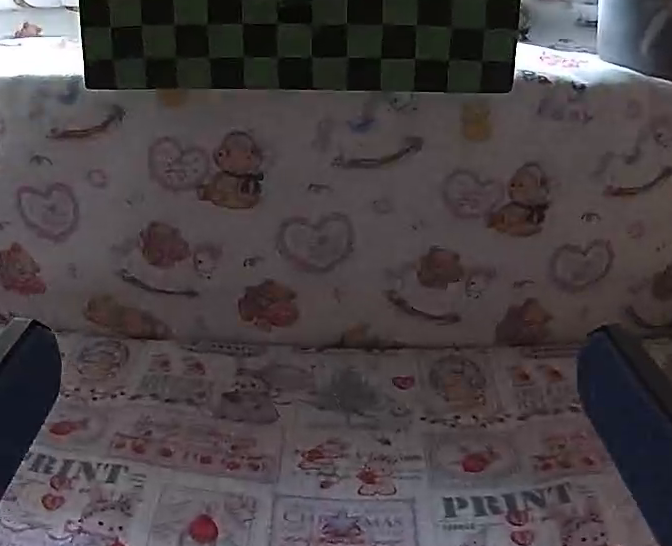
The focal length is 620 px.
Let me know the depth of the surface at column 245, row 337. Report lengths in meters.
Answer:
About 0.310 meters.
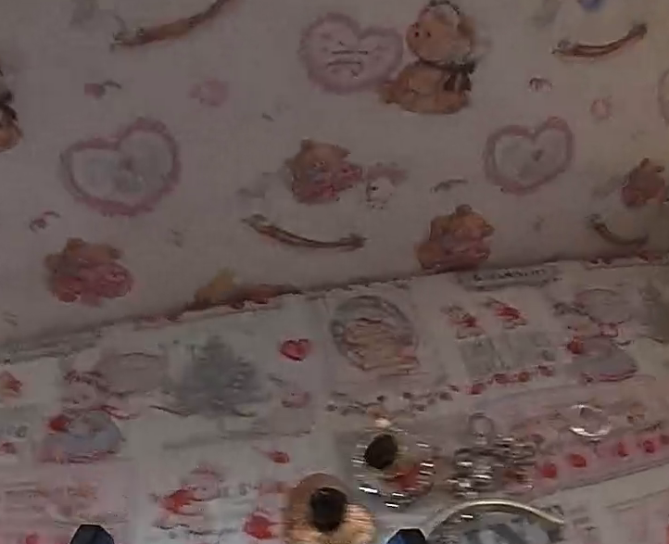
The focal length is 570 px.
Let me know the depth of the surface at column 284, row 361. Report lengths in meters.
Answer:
About 0.179 meters.
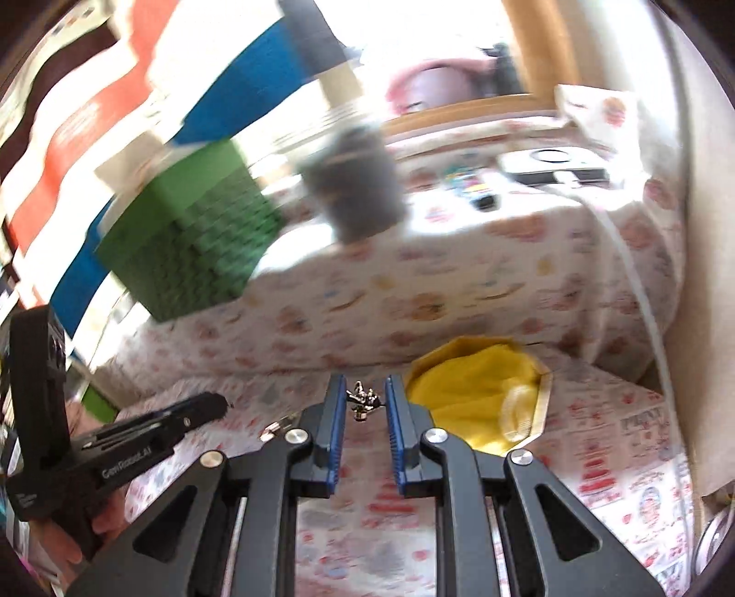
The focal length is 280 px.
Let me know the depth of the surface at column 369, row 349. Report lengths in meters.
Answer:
About 0.286 meters.
